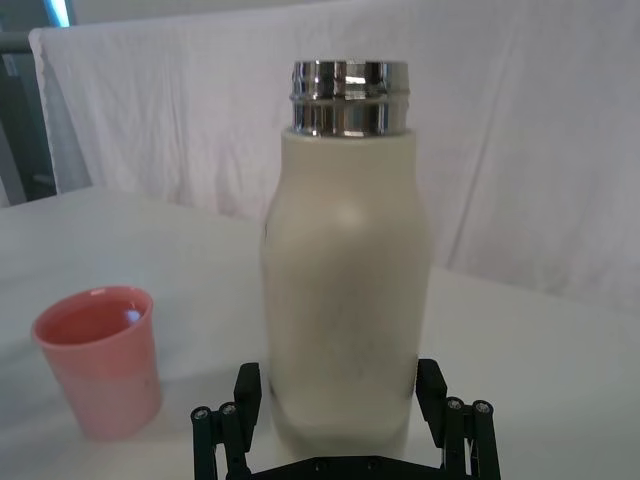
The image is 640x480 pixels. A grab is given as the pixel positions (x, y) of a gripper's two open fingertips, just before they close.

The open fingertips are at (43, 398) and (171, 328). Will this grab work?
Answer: Yes

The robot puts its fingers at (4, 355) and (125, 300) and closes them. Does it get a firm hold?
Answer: No

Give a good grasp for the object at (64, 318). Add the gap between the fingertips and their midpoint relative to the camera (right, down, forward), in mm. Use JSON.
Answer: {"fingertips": [[22, 378], [174, 328]], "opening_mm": 89, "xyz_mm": [-142, 69, 255]}

